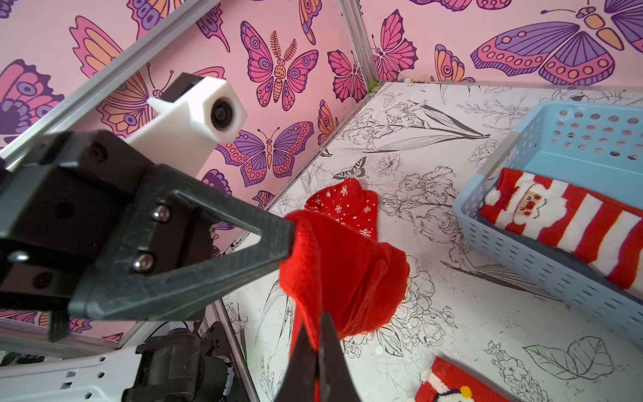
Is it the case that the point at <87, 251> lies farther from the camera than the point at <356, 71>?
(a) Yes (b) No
(b) No
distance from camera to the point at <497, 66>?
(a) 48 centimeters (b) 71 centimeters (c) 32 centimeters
(a) 48 centimeters
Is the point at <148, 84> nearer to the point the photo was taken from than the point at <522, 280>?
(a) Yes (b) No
(b) No
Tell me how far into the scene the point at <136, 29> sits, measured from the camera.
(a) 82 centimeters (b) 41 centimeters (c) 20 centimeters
(b) 41 centimeters
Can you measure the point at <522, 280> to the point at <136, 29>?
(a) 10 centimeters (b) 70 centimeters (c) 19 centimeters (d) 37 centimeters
(b) 70 centimeters
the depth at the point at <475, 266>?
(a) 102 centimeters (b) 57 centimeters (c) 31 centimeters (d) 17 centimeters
(c) 31 centimeters
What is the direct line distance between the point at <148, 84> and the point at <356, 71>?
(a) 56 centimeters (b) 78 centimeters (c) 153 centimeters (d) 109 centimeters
(a) 56 centimeters
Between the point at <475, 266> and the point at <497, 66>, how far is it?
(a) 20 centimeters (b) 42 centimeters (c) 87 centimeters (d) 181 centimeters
(b) 42 centimeters
